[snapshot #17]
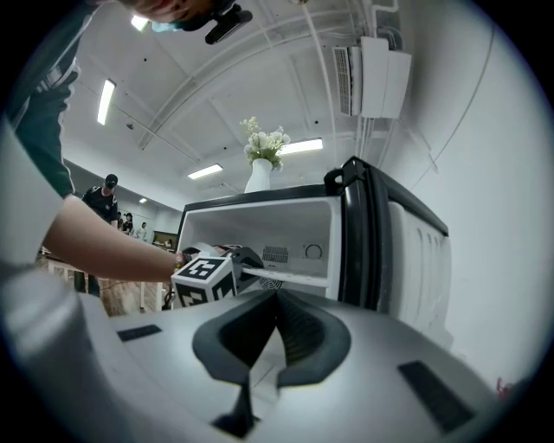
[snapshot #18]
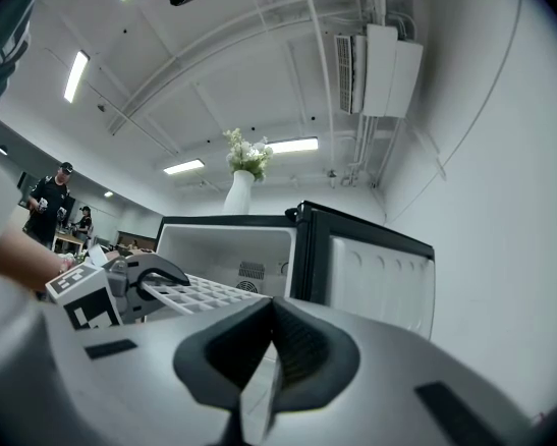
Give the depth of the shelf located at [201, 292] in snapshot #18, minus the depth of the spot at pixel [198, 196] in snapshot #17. -4.6 meters.
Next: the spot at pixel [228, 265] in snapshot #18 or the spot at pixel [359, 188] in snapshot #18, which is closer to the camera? The spot at pixel [228, 265] in snapshot #18.
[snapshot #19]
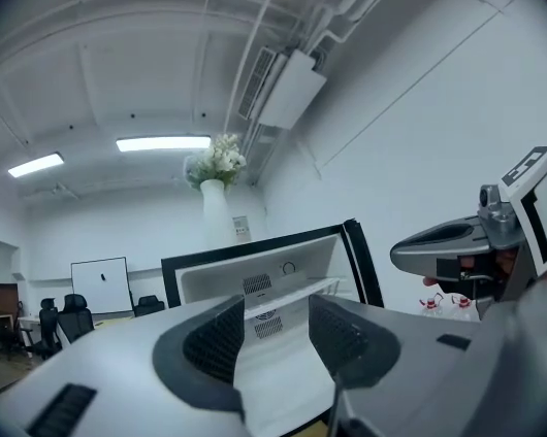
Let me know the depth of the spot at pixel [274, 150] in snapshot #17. Roughly 0.5 meters.
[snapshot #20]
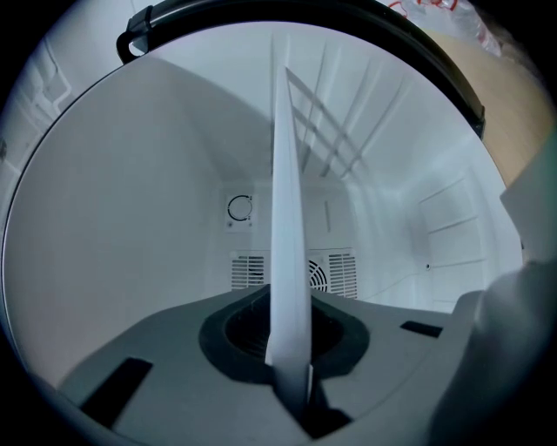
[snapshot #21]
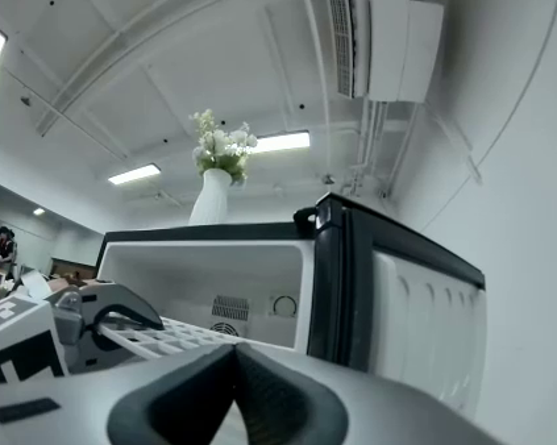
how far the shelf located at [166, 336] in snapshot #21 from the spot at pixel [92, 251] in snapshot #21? Roughly 6.0 meters.
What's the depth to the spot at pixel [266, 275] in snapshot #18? Roughly 0.4 meters.
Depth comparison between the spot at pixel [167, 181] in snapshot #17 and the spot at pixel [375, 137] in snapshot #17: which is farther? The spot at pixel [167, 181] in snapshot #17.
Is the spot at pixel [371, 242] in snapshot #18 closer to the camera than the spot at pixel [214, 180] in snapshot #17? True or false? True.
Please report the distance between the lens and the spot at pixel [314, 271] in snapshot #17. Roughly 0.3 meters.
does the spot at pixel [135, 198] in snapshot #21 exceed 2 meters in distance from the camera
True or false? True.
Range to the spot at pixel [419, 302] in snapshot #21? Roughly 0.2 meters.
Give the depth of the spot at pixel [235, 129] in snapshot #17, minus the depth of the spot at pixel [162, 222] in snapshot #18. 1.9 meters.
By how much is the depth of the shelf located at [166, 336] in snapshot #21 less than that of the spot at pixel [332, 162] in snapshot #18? 2.3 meters.
